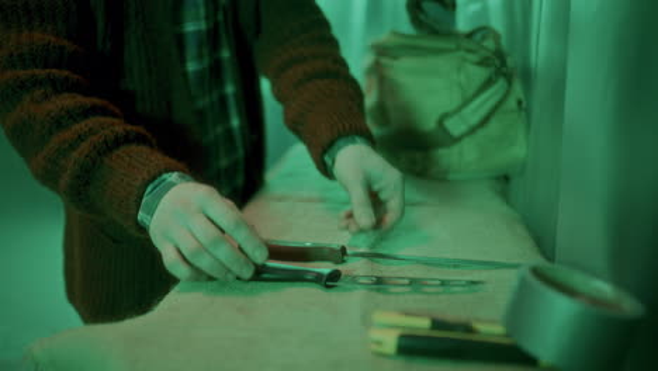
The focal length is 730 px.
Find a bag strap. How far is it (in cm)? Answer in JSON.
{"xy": [484, 93], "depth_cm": 119.4}
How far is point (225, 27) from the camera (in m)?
1.13
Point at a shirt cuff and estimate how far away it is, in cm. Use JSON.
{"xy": [158, 194], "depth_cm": 77.2}
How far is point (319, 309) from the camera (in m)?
0.72
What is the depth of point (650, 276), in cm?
81.6
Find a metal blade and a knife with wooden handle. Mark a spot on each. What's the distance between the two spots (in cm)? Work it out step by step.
Metal blade: pixel (440, 260), depth ≈ 81.4 cm
Knife with wooden handle: pixel (347, 255), depth ≈ 82.8 cm
Difference in the image plane ≈ 10.3 cm
Depth difference = 82.8 - 81.4 = 1.4 cm
Distance = √(difference in the image plane² + depth difference²) = √(10.3² + 1.4²) = 10.4 cm
